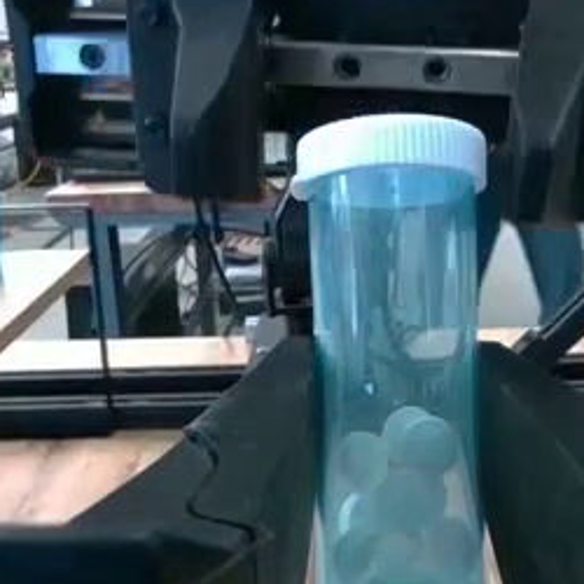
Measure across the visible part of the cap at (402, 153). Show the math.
Real size: about 2.6 cm
Endpoints: (298, 158), (487, 150)
Size in the image = sqrt((487 - 298)^2 + (158 - 150)^2) = 189 px
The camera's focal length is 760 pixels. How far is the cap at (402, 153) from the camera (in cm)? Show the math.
Depth = focal length * real size / size in the image = 760 * 2.6 / 189 = 10.5 cm
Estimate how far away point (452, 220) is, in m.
0.10
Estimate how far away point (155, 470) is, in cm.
6.7
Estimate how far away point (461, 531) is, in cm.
9.4
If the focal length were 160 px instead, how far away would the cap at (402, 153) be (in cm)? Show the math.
Depth = focal length * real size / size in the image = 160 * 2.6 / 189 = 2.2 cm
